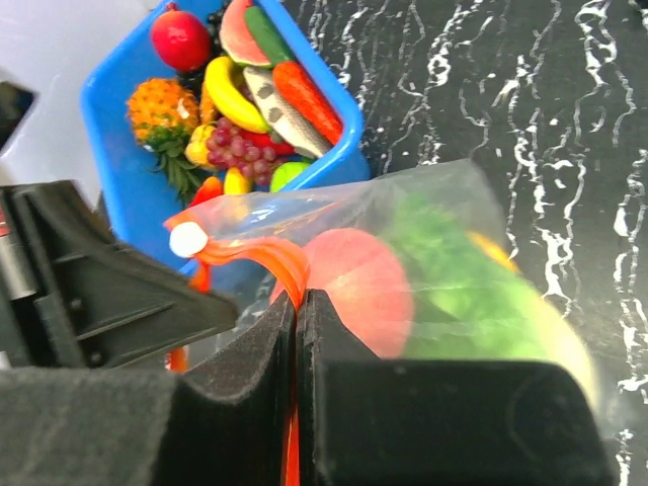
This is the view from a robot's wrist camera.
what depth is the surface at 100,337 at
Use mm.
The surface at 100,337 appears at a camera distance of 222 mm.

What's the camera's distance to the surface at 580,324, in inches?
The camera sees the surface at 580,324 at a depth of 15.2 in.

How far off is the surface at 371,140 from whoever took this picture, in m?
The surface at 371,140 appears at a camera distance of 0.537 m.

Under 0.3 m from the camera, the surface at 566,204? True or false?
False.

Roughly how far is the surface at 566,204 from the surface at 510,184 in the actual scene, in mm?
The straight-line distance between the surface at 566,204 and the surface at 510,184 is 55 mm.

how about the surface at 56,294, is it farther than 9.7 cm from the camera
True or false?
True.

